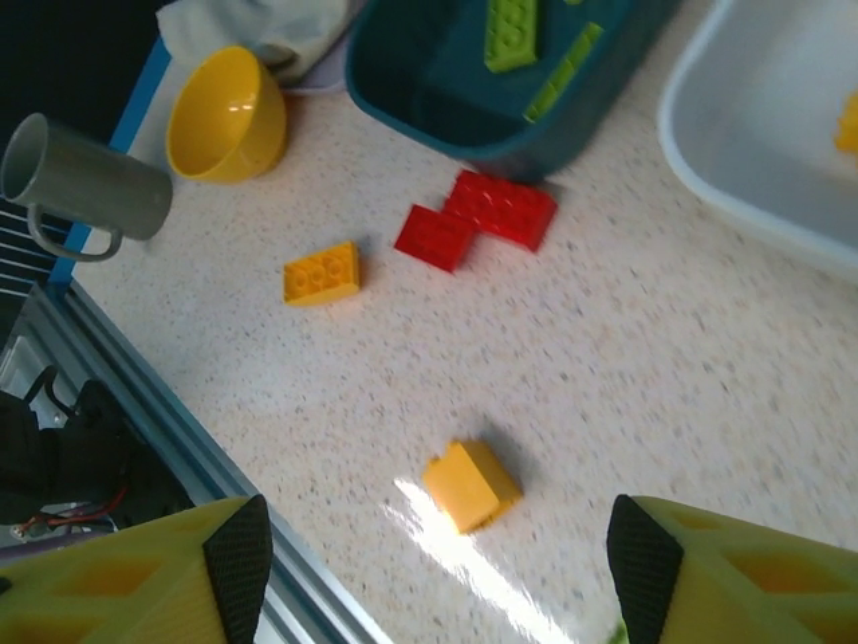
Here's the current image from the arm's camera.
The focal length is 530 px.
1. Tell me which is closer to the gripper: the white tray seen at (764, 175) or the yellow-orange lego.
The yellow-orange lego.
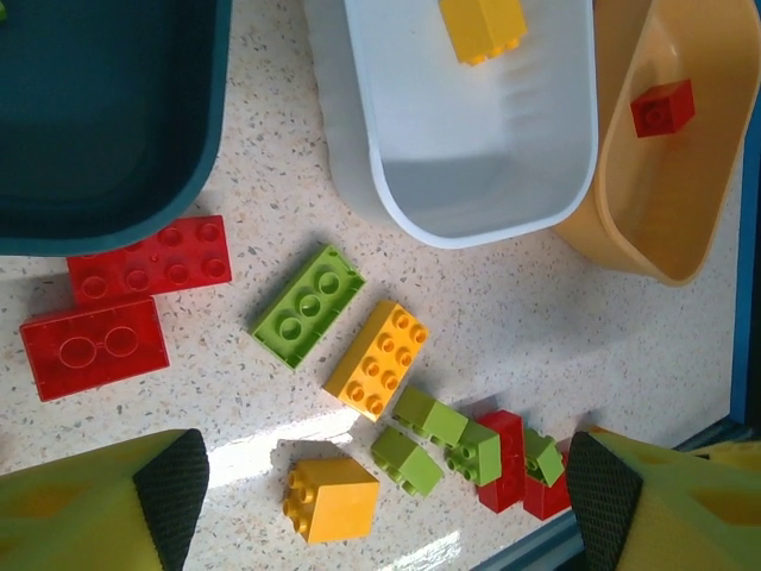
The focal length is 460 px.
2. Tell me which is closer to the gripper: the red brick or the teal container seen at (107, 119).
The teal container.
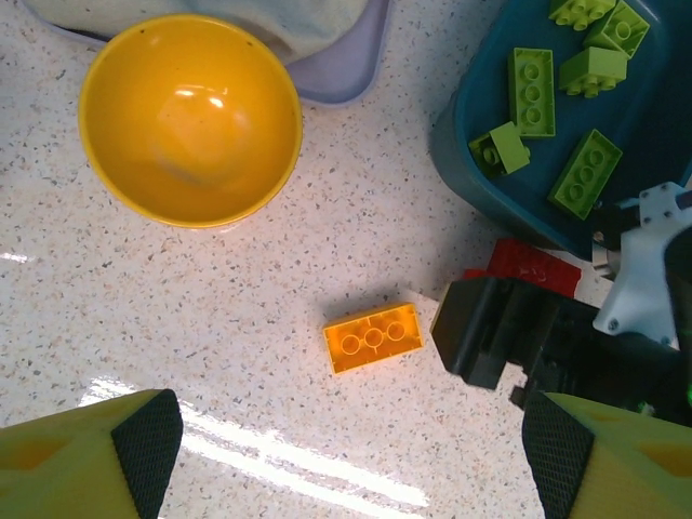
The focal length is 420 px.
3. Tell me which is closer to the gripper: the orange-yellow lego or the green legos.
The orange-yellow lego.
